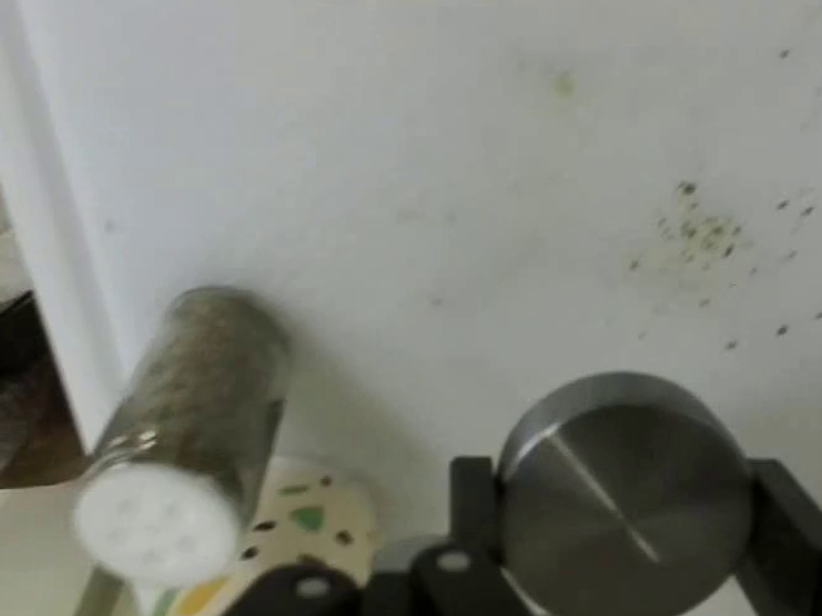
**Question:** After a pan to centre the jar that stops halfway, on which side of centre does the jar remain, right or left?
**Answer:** left

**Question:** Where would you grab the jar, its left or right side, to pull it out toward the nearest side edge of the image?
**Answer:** left

